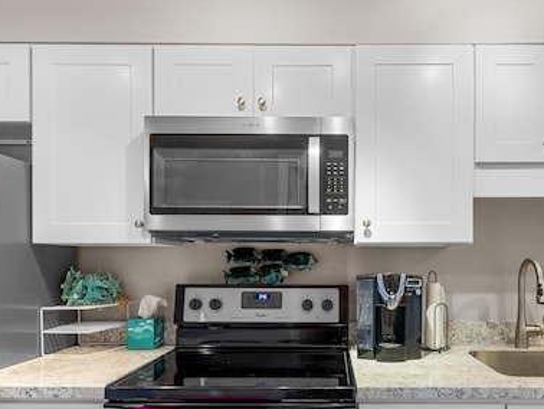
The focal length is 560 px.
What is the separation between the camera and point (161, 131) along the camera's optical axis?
6.87ft

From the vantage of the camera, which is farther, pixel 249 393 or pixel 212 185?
pixel 212 185

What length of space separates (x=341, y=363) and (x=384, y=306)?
0.88ft

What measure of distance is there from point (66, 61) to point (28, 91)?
187 mm

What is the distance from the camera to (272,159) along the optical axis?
206cm

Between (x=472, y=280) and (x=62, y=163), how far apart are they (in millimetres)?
1741

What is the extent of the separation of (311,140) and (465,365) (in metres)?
0.99

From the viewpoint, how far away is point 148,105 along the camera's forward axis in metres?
2.21

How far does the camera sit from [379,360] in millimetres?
2001

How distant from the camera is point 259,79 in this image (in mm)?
2176

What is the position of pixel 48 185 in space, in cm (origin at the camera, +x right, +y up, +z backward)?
(-84, 7, -220)

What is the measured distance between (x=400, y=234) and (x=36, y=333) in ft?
4.79

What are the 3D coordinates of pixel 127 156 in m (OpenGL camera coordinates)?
(-0.54, 0.18, -2.19)

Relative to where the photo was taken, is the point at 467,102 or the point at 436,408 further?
the point at 467,102

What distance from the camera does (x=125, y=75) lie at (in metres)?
2.22

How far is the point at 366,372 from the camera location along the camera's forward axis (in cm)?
183

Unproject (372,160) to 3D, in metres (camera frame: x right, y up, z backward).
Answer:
(0.38, 0.16, -2.09)

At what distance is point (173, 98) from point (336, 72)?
24.6 inches

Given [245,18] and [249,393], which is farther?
[245,18]

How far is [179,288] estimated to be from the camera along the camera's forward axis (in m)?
2.38

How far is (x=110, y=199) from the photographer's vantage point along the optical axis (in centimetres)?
219
